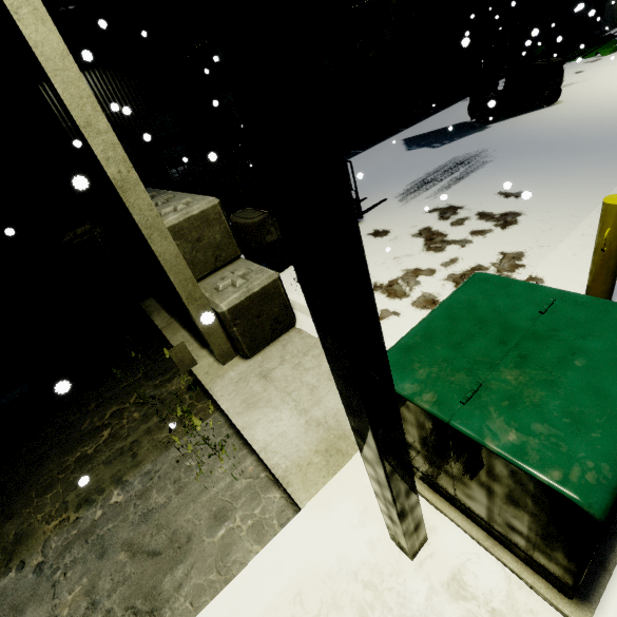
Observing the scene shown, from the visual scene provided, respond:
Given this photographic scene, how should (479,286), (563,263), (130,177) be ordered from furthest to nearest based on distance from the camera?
(563,263)
(130,177)
(479,286)

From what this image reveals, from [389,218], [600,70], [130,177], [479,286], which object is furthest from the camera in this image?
[600,70]

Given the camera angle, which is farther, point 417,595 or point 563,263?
point 563,263

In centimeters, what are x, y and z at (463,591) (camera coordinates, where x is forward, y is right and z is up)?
(206, 93, -169)

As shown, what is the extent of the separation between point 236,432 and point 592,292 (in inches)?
165

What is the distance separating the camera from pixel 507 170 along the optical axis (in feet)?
24.0

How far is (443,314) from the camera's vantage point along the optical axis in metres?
2.46

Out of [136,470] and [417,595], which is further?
[136,470]

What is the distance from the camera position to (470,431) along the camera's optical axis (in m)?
1.72

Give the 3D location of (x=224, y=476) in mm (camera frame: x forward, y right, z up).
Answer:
(3855, -960, -1896)

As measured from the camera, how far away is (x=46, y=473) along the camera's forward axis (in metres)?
4.90

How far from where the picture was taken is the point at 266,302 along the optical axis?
183 inches

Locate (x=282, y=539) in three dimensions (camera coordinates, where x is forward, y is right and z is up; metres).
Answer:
(2.57, -0.20, -1.73)

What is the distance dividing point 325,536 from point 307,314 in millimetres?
2960

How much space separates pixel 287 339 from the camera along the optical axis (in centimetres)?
495

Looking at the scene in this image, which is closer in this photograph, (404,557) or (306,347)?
(404,557)

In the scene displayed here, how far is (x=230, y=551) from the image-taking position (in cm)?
315

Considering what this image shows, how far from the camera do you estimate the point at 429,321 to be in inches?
96.5

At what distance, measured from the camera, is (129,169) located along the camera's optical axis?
136 inches

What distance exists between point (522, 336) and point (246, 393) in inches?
125

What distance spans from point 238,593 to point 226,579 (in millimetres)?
748

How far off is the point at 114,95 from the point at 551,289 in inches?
618

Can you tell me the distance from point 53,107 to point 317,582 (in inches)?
618
